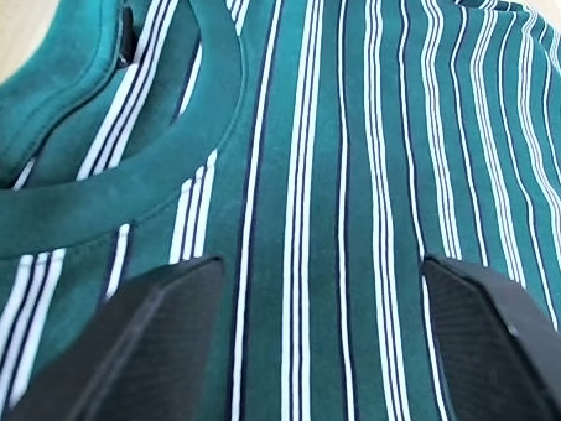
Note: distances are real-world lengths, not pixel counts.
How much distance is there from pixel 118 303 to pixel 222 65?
0.13m

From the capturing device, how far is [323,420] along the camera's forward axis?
12.6cm

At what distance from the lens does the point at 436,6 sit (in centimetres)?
25.9

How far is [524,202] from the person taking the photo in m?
0.22

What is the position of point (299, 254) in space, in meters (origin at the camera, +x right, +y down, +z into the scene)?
(0.007, 0.018, 0.148)

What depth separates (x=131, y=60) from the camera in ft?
0.50

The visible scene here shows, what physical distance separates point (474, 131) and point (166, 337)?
220 millimetres

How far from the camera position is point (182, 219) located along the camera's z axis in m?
0.14

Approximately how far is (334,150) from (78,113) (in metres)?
0.11

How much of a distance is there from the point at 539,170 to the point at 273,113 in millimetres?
176

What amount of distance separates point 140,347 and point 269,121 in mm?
125

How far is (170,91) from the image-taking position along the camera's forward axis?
0.500 feet

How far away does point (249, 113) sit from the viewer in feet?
0.55

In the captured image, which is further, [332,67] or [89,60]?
[332,67]

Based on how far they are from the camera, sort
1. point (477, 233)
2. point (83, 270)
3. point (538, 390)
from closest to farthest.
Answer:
1. point (538, 390)
2. point (83, 270)
3. point (477, 233)

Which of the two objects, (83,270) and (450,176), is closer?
(83,270)

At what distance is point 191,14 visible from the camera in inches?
6.78

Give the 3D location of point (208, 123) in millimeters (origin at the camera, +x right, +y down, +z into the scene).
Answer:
(-29, -35, 154)

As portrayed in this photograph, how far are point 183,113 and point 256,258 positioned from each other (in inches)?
2.51

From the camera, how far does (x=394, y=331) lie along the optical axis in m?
0.15

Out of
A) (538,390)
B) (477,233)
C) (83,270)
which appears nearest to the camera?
(538,390)

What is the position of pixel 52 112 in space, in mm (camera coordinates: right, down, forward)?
(-78, -34, 133)

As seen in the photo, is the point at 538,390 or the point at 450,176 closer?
the point at 538,390
